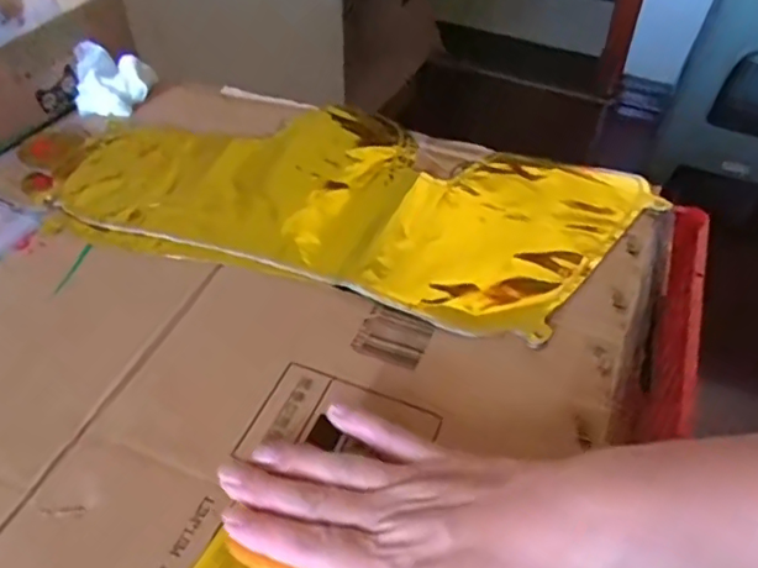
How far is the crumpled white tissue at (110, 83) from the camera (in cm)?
57.0
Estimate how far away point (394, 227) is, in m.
0.488
